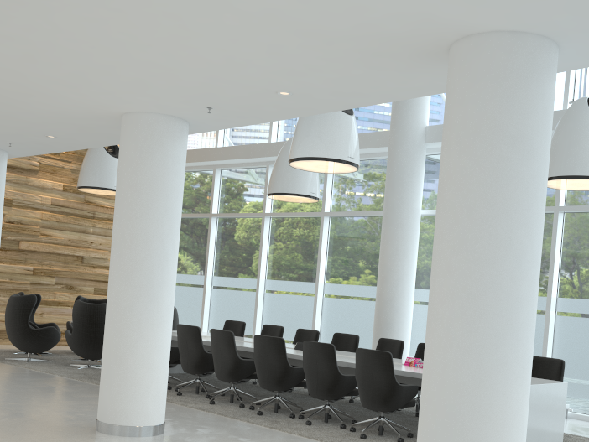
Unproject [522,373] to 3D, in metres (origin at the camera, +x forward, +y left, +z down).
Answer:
(4.34, -1.35, 0.90)

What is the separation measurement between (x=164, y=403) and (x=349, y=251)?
773cm

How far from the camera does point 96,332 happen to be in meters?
11.9

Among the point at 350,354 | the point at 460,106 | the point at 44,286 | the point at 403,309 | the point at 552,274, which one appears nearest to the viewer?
the point at 460,106

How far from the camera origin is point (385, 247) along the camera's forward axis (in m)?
12.8

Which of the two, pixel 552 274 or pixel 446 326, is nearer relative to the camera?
pixel 446 326

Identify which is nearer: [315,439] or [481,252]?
[481,252]

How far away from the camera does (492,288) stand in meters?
4.32

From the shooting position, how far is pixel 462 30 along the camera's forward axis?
4.53 meters

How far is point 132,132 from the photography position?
725 cm

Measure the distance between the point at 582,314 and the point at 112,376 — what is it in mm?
7406

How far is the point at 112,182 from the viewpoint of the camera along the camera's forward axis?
43.8 ft

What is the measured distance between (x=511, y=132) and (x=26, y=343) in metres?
10.0

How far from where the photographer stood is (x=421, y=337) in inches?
516

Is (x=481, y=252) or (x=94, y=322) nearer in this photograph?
(x=481, y=252)

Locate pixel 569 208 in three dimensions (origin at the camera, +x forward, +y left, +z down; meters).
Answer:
(11.44, -4.19, -0.18)

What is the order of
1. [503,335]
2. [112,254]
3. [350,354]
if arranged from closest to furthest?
[503,335] < [112,254] < [350,354]

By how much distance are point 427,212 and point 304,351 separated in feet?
17.7

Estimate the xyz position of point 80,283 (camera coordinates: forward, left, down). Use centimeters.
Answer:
(1647, 477, 138)

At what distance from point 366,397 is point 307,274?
723cm

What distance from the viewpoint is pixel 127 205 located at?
717 centimetres

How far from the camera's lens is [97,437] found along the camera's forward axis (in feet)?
22.2

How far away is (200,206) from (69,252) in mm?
3113
